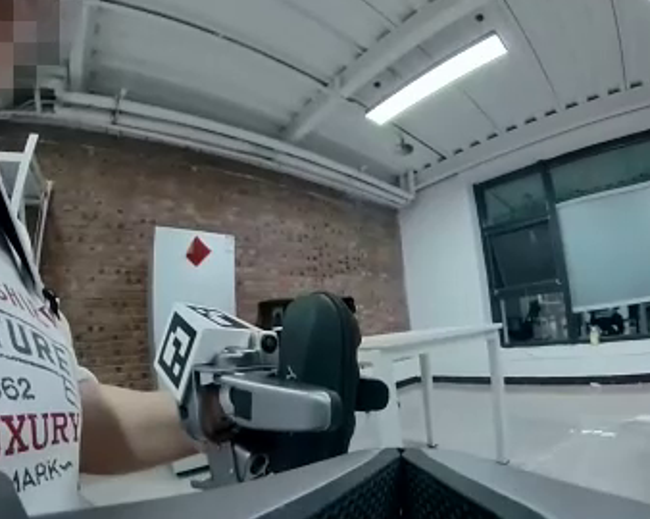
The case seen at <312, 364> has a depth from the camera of 0.6 feet.
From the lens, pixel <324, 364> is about 0.6 feet away.
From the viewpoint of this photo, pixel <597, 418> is 4.2 feet away.
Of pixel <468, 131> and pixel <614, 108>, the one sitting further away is pixel <468, 131>.
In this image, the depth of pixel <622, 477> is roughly 2.2 feet.
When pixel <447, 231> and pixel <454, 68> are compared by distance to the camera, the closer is pixel <454, 68>.
